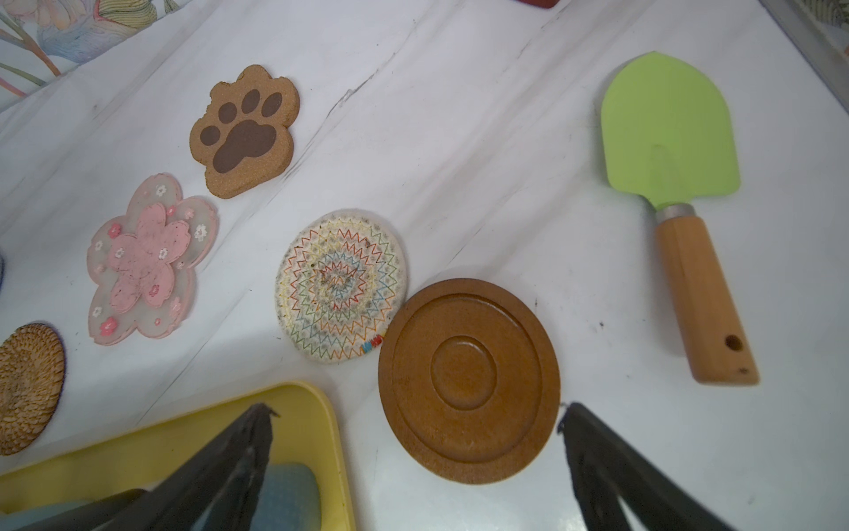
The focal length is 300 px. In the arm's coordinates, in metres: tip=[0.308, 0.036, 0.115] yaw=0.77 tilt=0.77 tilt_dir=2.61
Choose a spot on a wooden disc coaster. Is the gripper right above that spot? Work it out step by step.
Wooden disc coaster: at (468, 379)
Going straight down, the gripper lands at: (450, 379)
Error right in the image ≈ 0.012 m
Error up in the image ≈ 0.001 m
Image right, in the arm's axes = (cos(yaw), sin(yaw)) = (cos(0.77), sin(0.77)) = (0.718, 0.696)
Image up, in the arm's axes = (-sin(yaw), cos(yaw)) = (-0.696, 0.718)
Move = error right · image right + error up · image up = 0.012 · (0.718, 0.696) + 0.001 · (-0.696, 0.718) = (0.008, 0.009) m
Goal = tip + move = (0.308, 0.036) + (0.008, 0.009) = (0.316, 0.045) m
Distance to move = √(0.008² + 0.009²) = 0.012 m
Lined up (within 0.02 m)? 0.012 < 0.02, so yes
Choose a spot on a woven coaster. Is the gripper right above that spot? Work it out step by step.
Woven coaster: at (340, 285)
Going straight down, the gripper lands at: (450, 379)
Error right in the image ≈ -0.079 m
Error up in the image ≈ 0.060 m
Image right, in the arm's axes = (cos(yaw), sin(yaw)) = (cos(0.77), sin(0.77)) = (0.718, 0.696)
Image up, in the arm's axes = (-sin(yaw), cos(yaw)) = (-0.696, 0.718)
Move = error right · image right + error up · image up = -0.079 · (0.718, 0.696) + 0.060 · (-0.696, 0.718) = (-0.098, -0.012) m
Goal = tip + move = (0.308, 0.036) + (-0.098, -0.012) = (0.210, 0.024) m
Distance to move = √((-0.098)² + (-0.012)²) = 0.099 m
Lined up (within 0.02 m)? 0.099 ≥ 0.02, so no
